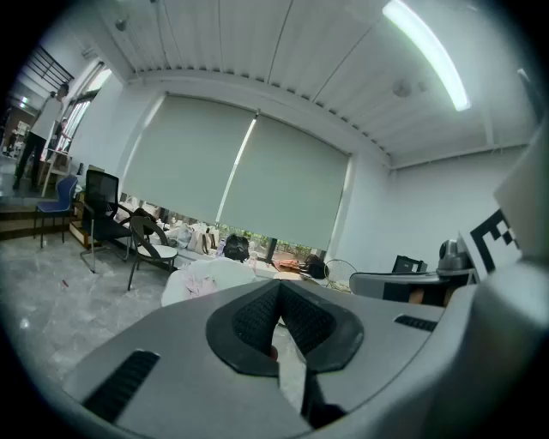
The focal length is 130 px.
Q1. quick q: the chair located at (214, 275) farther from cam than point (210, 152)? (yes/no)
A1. No

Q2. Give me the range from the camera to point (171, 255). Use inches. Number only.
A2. 40.7

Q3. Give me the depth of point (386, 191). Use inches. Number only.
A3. 80.5

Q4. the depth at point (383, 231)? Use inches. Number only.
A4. 79.3

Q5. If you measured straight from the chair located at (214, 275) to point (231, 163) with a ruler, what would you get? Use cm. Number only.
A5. 139.2

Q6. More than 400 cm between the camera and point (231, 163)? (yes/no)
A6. No

